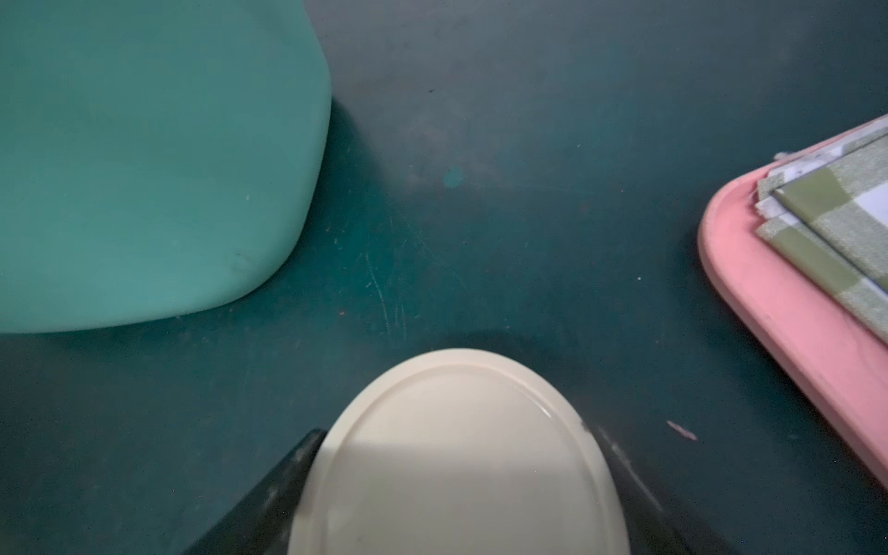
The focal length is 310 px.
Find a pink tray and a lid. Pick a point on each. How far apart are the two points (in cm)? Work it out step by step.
Pink tray: pixel (793, 303), depth ≈ 10.6 cm
Lid: pixel (460, 461), depth ≈ 7.9 cm
Offset across the image ≈ 11.9 cm
Depth offset = 10.6 - 7.9 = 2.7 cm
Straight-line distance = √(offset across the image² + depth offset²) = √(11.9² + 2.7²) = 12.2 cm
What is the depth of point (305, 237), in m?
0.162
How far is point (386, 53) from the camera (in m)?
0.236
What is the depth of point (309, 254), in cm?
15.7
